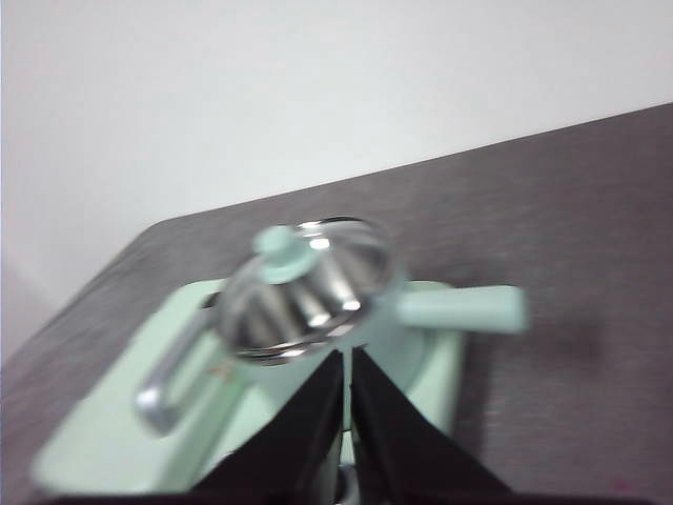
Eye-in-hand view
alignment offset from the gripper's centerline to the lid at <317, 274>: left: 2.1 centimetres, down: 7.2 centimetres
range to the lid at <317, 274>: 35.5 centimetres
